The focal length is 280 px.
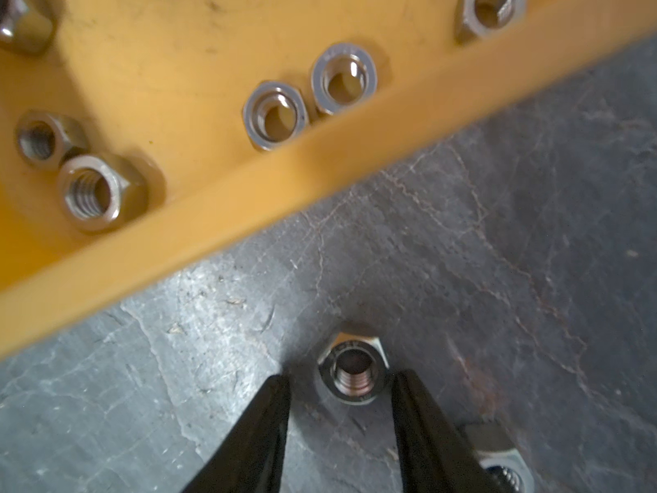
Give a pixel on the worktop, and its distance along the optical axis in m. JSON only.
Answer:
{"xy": [571, 256], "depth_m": 0.088}

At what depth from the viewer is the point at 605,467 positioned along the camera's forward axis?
95 millimetres

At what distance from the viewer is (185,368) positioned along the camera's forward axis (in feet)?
0.34

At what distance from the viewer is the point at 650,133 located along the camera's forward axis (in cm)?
8.2

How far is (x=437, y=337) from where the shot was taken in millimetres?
94

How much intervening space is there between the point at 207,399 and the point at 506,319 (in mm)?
109

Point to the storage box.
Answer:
(252, 204)

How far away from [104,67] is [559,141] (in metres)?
0.15

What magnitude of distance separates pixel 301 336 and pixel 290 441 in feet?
0.12

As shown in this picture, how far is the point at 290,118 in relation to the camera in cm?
8.8

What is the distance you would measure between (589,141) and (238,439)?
130 mm

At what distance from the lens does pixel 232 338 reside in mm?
101

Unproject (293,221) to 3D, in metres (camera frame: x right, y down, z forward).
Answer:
(-0.011, -0.008, 0.094)

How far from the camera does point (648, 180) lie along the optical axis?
84mm

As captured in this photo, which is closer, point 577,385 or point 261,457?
point 261,457

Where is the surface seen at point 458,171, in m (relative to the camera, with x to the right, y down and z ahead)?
(0.043, -0.023, 0.088)

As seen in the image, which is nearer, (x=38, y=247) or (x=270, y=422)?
(x=270, y=422)

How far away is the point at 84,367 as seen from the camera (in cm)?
10.7
